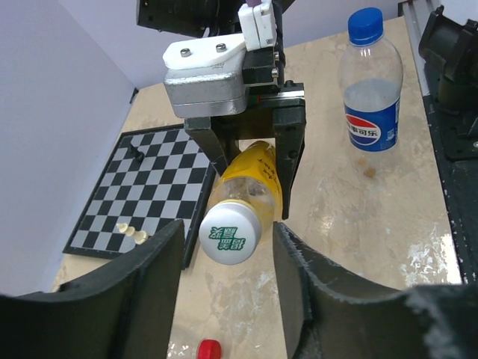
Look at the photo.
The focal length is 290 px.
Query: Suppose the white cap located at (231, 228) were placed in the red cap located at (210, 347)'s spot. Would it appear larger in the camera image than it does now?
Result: no
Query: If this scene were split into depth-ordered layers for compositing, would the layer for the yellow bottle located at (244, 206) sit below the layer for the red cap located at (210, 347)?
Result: no
